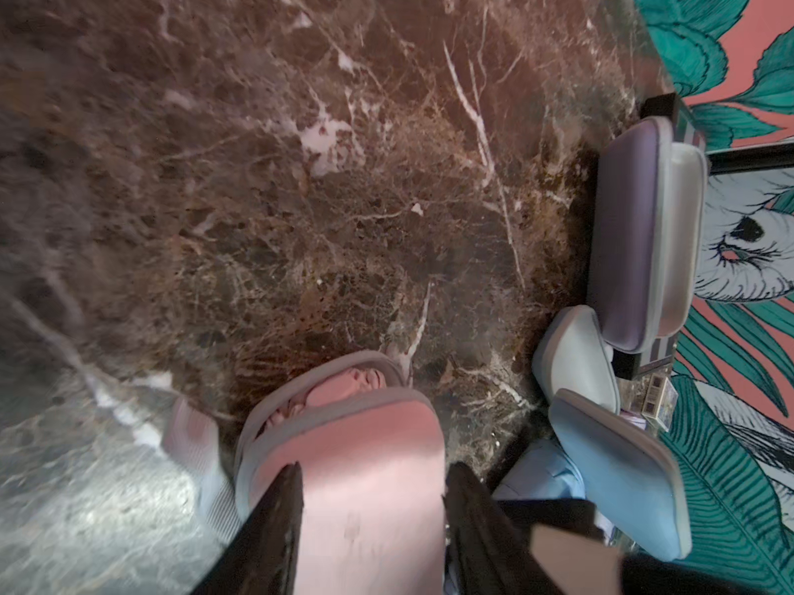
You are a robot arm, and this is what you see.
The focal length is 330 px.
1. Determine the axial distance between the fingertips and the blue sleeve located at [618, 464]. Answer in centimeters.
8.6
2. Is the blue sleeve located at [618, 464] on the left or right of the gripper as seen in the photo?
right
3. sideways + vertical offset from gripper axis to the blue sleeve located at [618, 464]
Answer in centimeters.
16.5 to the right, 11.1 down
